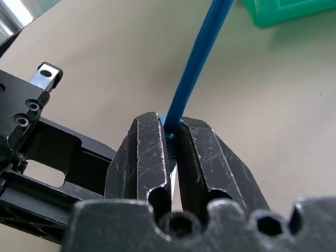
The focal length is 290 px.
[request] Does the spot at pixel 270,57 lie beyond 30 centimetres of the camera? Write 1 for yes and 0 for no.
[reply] 0
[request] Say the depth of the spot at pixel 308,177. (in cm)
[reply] About 13.5 centimetres
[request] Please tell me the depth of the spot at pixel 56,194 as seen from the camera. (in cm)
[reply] About 10.2 centimetres
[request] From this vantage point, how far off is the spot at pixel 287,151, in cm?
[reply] About 14.4 centimetres
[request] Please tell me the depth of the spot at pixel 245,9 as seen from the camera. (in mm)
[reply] About 205 millimetres
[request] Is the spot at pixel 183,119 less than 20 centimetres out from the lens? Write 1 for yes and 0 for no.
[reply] 1
